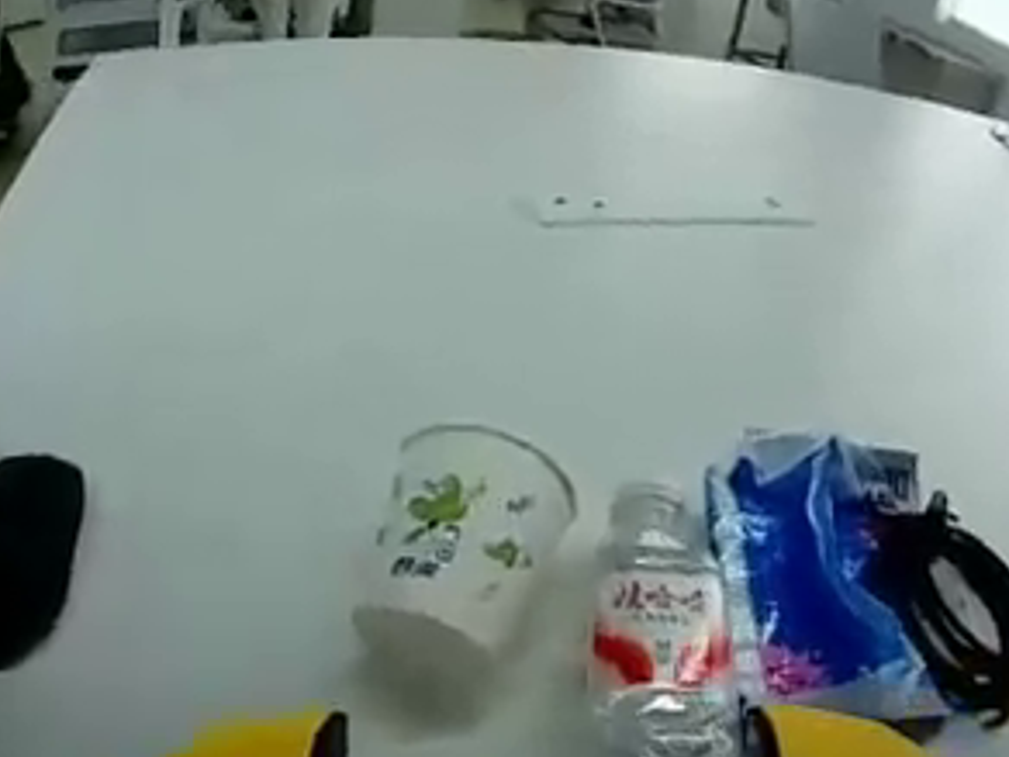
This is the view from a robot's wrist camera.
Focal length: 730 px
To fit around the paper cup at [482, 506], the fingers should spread 2 in.
